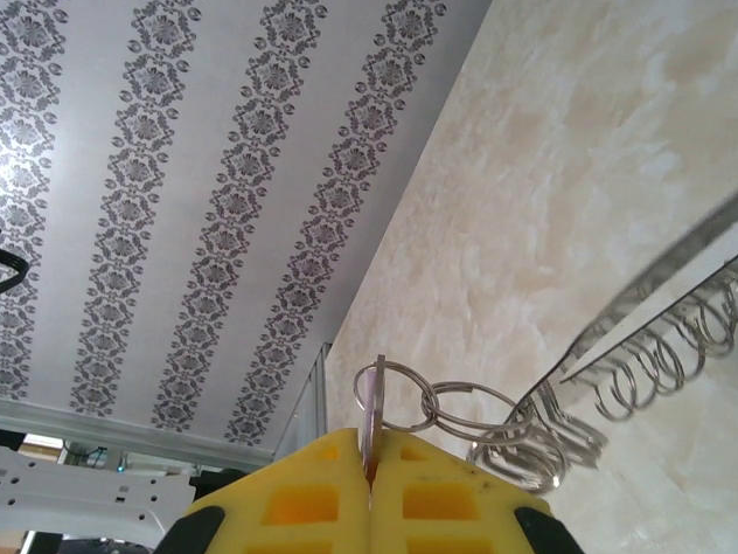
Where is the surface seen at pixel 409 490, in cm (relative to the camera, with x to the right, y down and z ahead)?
(0.6, 3.2, 6.9)

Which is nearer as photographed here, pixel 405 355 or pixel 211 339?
pixel 405 355

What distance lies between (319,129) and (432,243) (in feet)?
0.827

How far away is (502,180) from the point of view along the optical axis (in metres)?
0.373

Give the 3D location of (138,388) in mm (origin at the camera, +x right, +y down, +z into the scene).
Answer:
(-398, 192, 785)

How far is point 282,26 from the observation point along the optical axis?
553mm

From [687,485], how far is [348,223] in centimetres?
55.6

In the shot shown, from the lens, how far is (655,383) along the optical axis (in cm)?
19.4

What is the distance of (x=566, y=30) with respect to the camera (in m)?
0.348

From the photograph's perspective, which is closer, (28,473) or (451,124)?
(28,473)

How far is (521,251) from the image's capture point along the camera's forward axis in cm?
31.9

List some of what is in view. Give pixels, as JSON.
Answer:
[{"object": "keys", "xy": [371, 419]}]

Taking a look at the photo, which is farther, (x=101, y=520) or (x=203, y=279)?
(x=203, y=279)

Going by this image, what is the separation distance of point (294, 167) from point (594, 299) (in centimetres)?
47.9

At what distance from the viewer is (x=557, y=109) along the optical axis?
0.329 m

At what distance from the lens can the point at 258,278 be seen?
708 mm

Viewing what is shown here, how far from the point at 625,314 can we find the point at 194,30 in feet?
1.831

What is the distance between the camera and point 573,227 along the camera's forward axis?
275 millimetres
